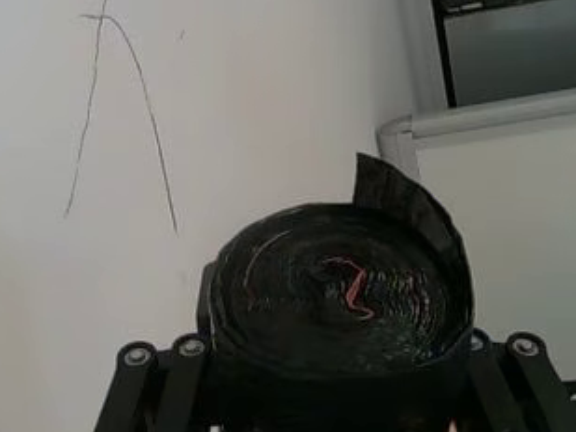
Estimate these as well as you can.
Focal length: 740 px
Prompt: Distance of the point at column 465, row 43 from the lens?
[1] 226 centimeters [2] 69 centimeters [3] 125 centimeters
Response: [3]

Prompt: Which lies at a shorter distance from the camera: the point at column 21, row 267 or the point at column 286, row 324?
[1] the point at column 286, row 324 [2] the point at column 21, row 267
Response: [1]

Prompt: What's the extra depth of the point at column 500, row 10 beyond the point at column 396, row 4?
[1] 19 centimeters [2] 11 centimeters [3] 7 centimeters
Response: [1]

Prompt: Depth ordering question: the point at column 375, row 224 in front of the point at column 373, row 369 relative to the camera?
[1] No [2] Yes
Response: [1]

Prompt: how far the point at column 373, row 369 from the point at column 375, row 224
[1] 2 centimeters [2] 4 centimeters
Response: [2]

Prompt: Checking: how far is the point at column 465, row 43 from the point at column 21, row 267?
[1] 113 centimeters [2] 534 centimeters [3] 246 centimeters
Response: [1]

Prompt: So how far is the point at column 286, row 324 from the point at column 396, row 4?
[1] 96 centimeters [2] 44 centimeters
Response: [1]

